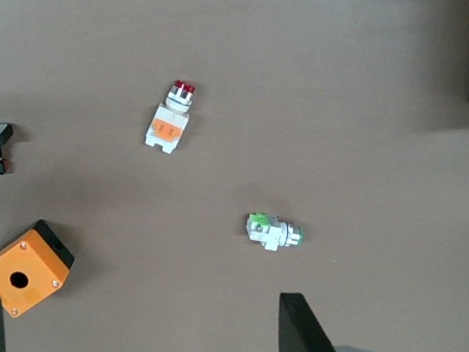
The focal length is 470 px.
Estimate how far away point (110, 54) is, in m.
0.543
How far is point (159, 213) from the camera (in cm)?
58.7
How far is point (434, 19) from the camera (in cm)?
52.6
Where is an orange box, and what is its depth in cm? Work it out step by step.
Location: (29, 269)
Opposite edges: (7, 245), (48, 296)
Size in the image = √((48 - 7)² + (296 - 245)²) = 65 px
Real size ≈ 7.4 cm
Distance = focal length × real size / size in the image = 470 × 7.4 / 65 = 53.5 cm
